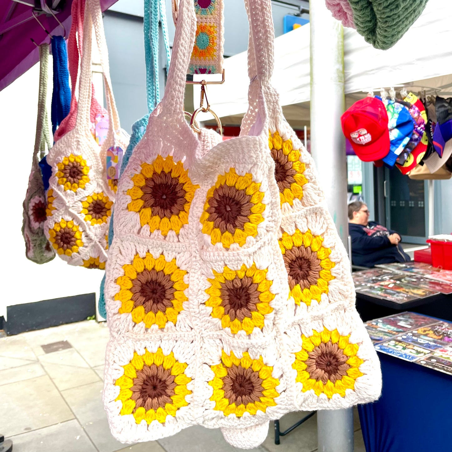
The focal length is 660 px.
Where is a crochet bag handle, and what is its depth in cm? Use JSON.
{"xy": [42, 109], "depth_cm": 198.7}
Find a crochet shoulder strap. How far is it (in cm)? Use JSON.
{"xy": [60, 83], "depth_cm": 195.6}
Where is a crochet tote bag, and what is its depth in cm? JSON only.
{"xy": [34, 181], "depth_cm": 193.9}
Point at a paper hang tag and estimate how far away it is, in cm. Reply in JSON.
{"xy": [114, 162], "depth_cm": 180.9}
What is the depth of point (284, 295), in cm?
133.3
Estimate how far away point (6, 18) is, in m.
2.101
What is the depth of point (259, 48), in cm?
134.8
